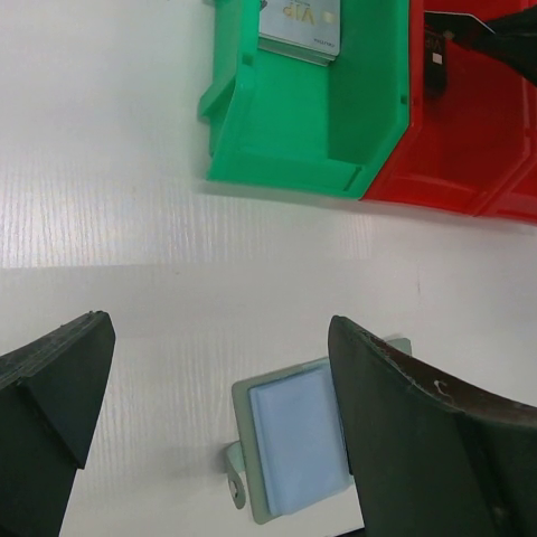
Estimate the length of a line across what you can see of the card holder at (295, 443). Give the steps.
Actual size ≈ 10.5 cm
Edge pixels: (268, 372), (297, 511)
Apparent size = sqrt((297 - 268)^2 + (511 - 372)^2) = 142 px
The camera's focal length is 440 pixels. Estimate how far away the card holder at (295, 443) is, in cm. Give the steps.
Depth = focal length * actual size / apparent size = 440 * 10.5 / 142 = 32.5 cm
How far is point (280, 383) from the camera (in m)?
0.324
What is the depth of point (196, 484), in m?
0.298
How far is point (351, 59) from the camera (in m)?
0.321
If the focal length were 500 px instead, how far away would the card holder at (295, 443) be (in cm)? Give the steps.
Depth = focal length * actual size / apparent size = 500 * 10.5 / 142 = 37.0 cm
